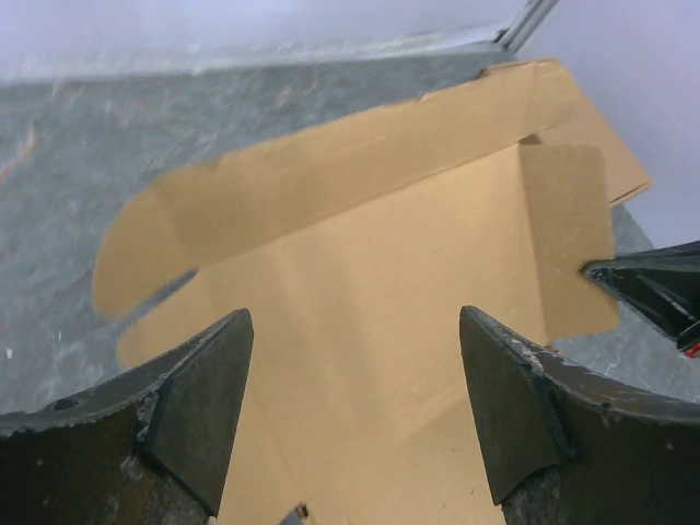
Between the spot at <650, 191> and the spot at <429, 314>, the one that comes first in depth is the spot at <429, 314>.
Between the spot at <339, 346> and the spot at <213, 238>, the one that comes first in depth is the spot at <213, 238>.
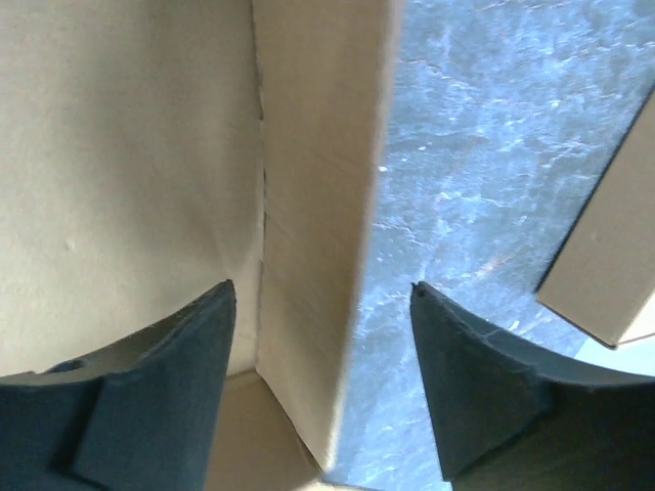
Between the spot at <456, 99> and the spot at <503, 398>, the one that comes first in depth is the spot at <503, 398>.
Between the spot at <551, 190> and the spot at <294, 71>, the one that comes first in depth is the spot at <294, 71>.
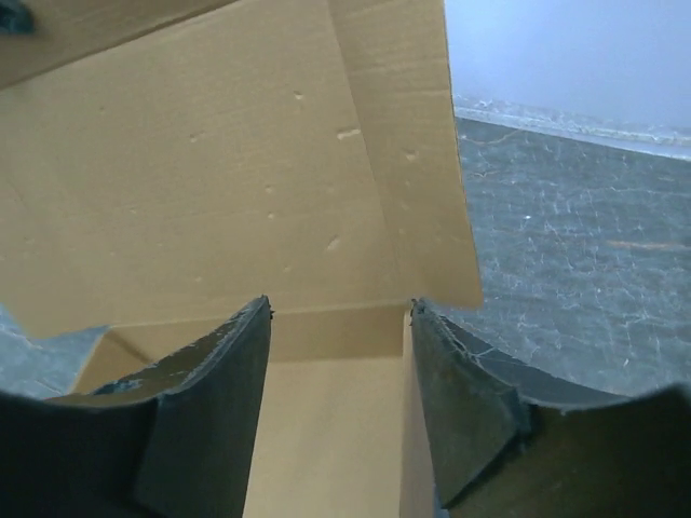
Between the spot at <283, 387> and the spot at <612, 219>, the one that comes first in depth is the spot at <283, 387>.
Between the spot at <647, 119> and the spot at <21, 458>, the one that comes first in depth is the spot at <21, 458>.
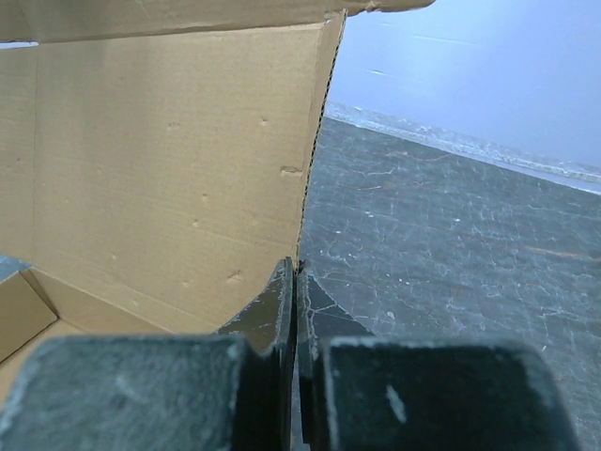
Between the spot at <551, 132> and the spot at <11, 322>, the one that comes first in depth is the spot at <11, 322>.
Between the spot at <32, 296> and the spot at <244, 257>, the one that comes first in depth is the spot at <244, 257>.
